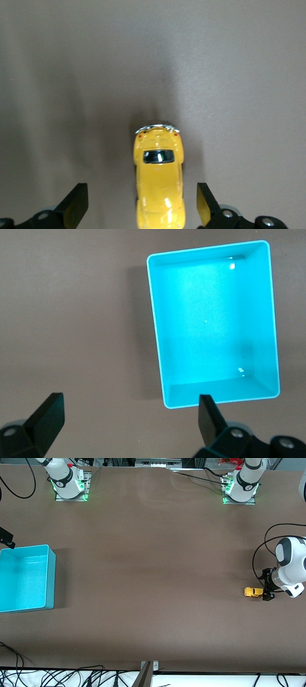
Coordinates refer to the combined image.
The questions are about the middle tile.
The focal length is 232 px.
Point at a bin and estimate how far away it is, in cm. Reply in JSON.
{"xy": [157, 327], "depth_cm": 48.4}
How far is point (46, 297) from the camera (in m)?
0.57
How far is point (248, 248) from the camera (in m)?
0.48
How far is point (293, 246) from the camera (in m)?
0.54
